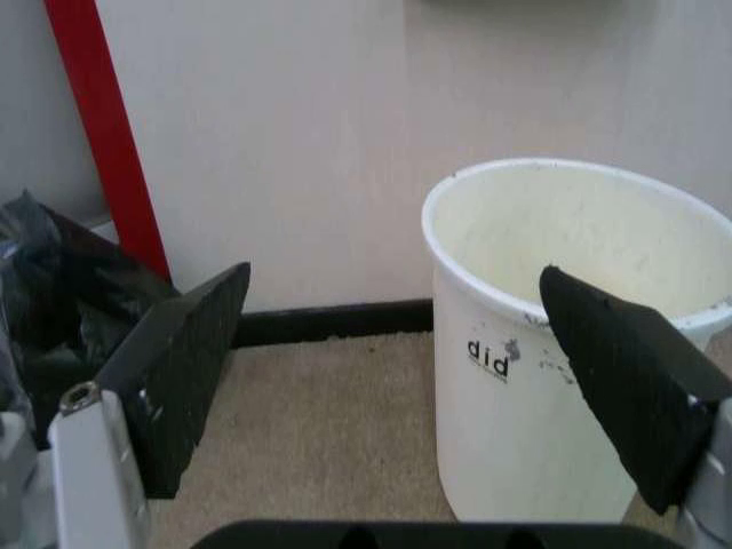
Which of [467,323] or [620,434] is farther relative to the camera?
[467,323]

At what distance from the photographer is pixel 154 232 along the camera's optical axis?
70.7 cm

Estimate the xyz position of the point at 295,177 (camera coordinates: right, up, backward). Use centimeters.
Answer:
(-10.8, 12.0, -57.3)

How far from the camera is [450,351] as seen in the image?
13.76 inches

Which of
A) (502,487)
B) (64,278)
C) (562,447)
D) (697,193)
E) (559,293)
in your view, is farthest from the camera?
(697,193)

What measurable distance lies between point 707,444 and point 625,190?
40.8 cm

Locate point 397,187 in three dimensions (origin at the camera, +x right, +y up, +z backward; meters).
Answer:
(0.050, 0.111, -0.580)

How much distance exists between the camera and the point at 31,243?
488 millimetres

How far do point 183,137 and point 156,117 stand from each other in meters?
0.042

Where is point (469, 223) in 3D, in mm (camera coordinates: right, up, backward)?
(127, 53, -453)

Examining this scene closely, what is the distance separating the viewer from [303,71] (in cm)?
51.3

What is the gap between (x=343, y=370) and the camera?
2.068 feet

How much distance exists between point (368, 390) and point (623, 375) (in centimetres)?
52.0

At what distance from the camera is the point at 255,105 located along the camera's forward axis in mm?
530

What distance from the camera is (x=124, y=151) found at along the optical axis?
2.144 ft

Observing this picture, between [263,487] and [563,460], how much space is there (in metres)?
0.359

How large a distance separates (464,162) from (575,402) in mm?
351

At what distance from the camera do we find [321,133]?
0.546 metres

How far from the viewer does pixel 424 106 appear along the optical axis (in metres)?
0.533

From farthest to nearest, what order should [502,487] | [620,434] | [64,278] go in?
1. [64,278]
2. [502,487]
3. [620,434]

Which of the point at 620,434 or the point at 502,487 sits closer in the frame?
the point at 620,434

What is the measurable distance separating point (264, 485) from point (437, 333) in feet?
0.941

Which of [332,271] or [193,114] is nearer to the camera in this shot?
[193,114]
